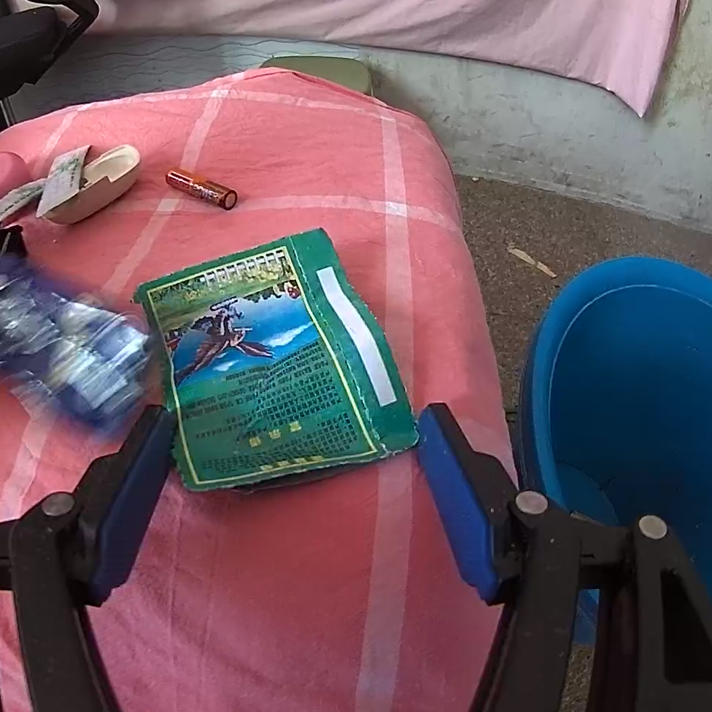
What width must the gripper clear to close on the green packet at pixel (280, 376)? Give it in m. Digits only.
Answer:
0.065
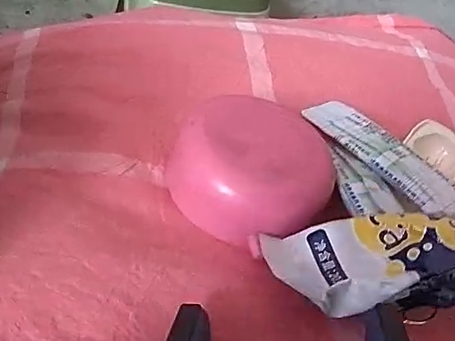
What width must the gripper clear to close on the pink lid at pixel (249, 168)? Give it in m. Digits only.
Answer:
0.050
